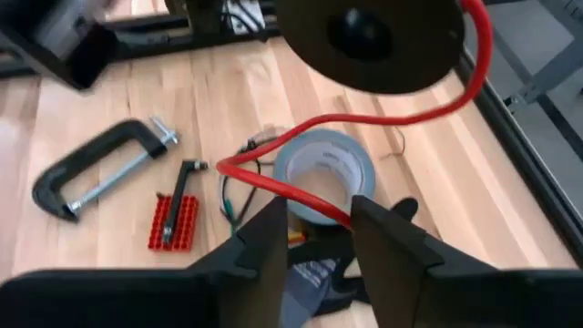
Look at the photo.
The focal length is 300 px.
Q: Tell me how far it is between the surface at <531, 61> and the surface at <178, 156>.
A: They're about 193 cm apart.
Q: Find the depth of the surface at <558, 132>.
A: 137 cm or so.
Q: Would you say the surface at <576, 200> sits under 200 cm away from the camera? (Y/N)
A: Y.
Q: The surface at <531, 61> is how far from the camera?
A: About 157 cm.
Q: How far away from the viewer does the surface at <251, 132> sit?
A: 41 cm.
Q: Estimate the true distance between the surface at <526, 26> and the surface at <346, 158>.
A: Somewhere around 202 cm.
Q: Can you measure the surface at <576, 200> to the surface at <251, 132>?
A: Best guess: 151 cm.
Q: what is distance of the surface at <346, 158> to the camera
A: Looks like 33 cm.
